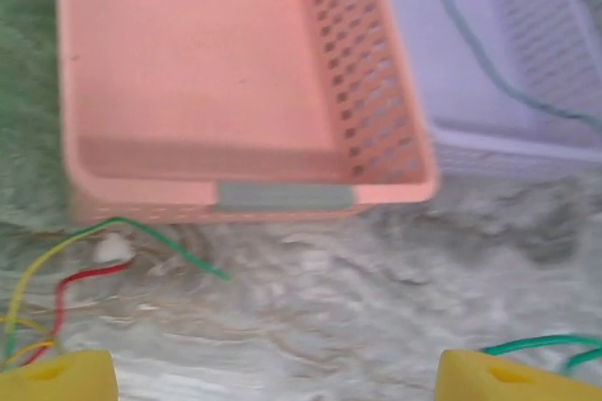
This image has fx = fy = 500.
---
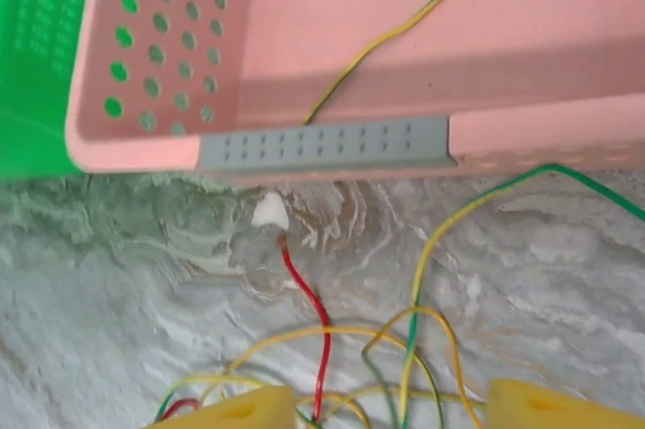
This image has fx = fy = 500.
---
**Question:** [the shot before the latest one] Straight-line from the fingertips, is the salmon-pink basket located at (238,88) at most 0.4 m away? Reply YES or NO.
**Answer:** YES

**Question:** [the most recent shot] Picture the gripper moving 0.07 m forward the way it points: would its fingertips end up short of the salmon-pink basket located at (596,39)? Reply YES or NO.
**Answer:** YES

